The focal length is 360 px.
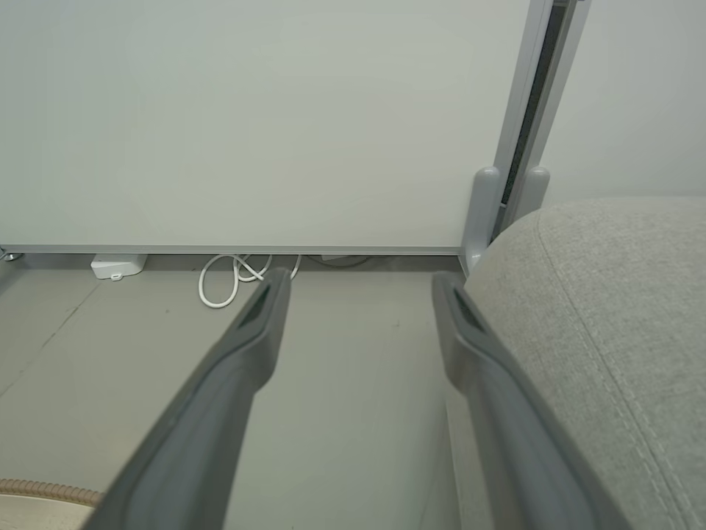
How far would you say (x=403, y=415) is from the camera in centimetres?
51.5

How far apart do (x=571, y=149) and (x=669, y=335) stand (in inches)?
18.51

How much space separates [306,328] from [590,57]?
59.3cm

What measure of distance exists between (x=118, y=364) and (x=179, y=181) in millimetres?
317

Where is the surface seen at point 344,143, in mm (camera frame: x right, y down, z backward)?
(-13, -190, -559)

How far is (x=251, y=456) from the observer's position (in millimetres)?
478

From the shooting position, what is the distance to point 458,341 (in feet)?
0.27

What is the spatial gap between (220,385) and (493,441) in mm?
53

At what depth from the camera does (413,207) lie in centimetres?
63.0

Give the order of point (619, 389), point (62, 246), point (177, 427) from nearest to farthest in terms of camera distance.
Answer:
point (177, 427), point (619, 389), point (62, 246)

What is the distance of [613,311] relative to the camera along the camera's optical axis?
0.653ft

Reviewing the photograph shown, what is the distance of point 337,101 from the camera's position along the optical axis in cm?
51.8

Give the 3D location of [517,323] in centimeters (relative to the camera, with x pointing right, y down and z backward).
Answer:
(11.3, 4.0, -24.4)

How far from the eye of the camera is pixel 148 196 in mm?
632

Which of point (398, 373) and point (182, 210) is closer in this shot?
point (398, 373)

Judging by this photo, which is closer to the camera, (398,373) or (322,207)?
(398,373)

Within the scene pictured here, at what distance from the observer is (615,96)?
494 mm

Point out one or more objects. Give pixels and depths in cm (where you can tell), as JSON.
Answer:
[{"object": "white cable", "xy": [233, 277]}, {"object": "grey seat", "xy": [689, 332], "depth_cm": 17.3}]
